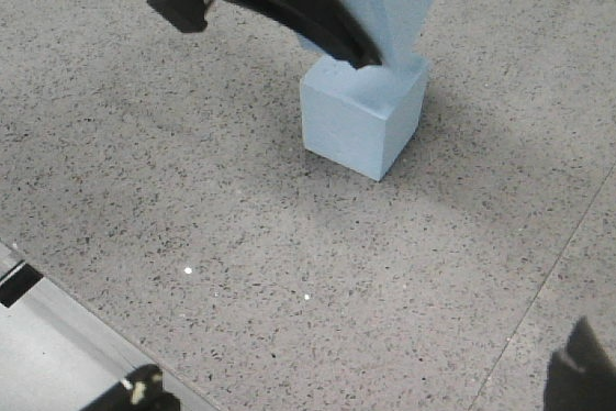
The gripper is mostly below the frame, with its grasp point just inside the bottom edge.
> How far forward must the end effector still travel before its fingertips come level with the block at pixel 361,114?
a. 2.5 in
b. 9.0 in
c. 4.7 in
b. 9.0 in
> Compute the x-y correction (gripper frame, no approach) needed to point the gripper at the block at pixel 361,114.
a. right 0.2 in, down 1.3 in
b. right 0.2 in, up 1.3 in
b. right 0.2 in, up 1.3 in
